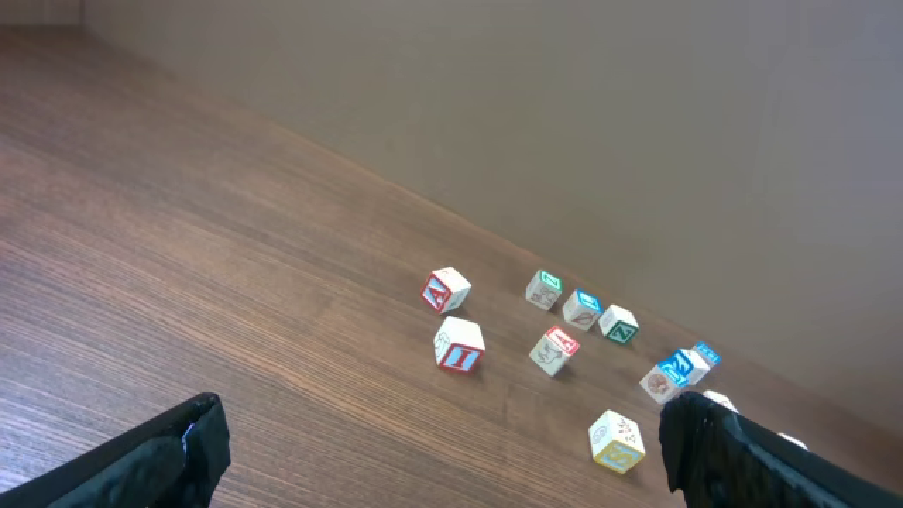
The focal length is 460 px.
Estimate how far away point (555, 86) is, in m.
0.54
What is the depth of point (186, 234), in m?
0.36
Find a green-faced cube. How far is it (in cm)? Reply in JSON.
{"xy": [618, 325], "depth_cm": 52.5}
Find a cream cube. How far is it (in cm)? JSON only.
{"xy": [615, 439], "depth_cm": 34.5}
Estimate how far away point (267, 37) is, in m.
0.56
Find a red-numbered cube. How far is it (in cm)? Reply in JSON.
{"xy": [446, 288], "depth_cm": 41.3}
